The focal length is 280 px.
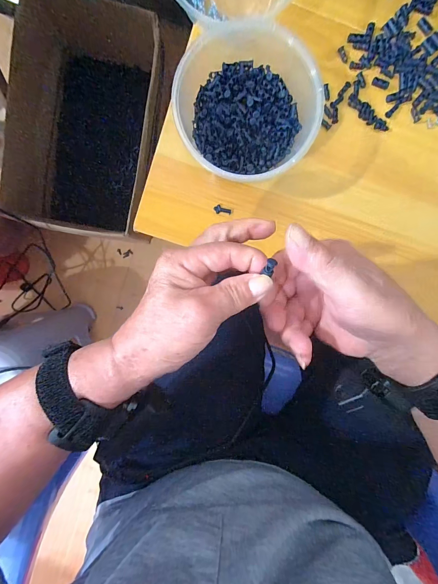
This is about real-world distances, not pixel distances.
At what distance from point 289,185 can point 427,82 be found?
0.619 ft

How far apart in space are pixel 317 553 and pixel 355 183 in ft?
1.180

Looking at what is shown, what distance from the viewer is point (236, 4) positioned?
1.002ft

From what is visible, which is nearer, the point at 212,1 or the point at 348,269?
the point at 348,269

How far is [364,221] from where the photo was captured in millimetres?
344

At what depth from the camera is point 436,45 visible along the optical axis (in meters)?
0.309

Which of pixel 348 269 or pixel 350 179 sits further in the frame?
pixel 350 179

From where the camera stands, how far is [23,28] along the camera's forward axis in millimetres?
579

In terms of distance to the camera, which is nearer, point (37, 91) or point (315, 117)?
point (315, 117)

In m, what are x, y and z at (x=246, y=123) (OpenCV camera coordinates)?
(0.029, -0.184, 0.302)

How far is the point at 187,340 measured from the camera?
0.180 meters

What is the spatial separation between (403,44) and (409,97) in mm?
55

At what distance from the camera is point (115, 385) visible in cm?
18.9

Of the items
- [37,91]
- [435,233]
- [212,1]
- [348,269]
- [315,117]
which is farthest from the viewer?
[37,91]

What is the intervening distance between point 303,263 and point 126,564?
21.7cm

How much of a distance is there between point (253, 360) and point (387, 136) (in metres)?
0.325

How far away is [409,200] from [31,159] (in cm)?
78.7

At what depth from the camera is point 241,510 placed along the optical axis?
226 mm

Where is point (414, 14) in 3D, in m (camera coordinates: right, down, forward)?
(0.216, -0.305, 0.305)

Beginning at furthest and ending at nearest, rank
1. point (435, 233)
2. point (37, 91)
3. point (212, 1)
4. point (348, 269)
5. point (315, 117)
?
1. point (37, 91)
2. point (435, 233)
3. point (212, 1)
4. point (315, 117)
5. point (348, 269)

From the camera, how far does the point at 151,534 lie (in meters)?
0.194

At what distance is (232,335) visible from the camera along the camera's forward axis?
40.3 cm

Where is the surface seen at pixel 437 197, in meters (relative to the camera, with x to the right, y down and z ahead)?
(0.265, -0.114, 0.336)
